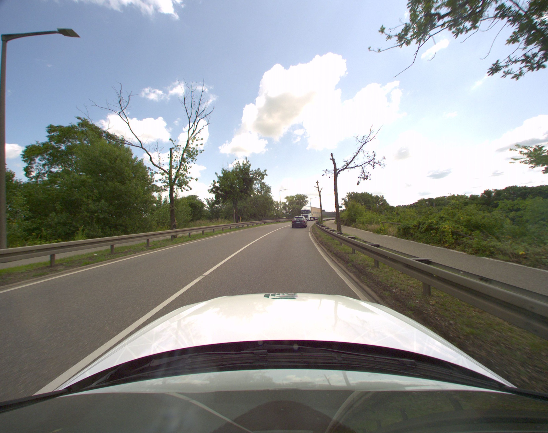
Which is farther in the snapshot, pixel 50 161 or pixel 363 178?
pixel 50 161

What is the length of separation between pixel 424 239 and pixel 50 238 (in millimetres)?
20316

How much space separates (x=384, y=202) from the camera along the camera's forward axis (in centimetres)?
3021

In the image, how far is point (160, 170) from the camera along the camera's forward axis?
1321cm

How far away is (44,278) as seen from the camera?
5051 mm

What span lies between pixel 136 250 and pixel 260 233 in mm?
10145

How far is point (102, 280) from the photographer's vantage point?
4.98 metres

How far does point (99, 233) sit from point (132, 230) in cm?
239

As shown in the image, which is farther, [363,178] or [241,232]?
[241,232]

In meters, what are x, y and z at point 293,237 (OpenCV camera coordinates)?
(1.14, 1.56, 14.95)

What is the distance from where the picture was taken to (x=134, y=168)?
15392 millimetres

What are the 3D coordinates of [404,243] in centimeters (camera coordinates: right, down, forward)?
(576, 126, 932)

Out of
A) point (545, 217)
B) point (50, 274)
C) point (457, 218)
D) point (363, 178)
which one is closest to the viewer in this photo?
point (50, 274)

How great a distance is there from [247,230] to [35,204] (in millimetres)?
15825

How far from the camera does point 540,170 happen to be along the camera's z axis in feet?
21.1

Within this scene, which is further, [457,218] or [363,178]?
[363,178]

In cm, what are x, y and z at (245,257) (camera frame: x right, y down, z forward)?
(-120, 155, 762)

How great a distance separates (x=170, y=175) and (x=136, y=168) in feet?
16.1

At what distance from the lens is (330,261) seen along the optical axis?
22.5ft

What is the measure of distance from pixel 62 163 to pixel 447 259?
33.5 m

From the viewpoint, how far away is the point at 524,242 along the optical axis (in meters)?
5.91

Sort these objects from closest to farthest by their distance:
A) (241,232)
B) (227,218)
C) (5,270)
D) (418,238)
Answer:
(5,270) → (418,238) → (241,232) → (227,218)

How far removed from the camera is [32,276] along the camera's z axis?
16.5 ft
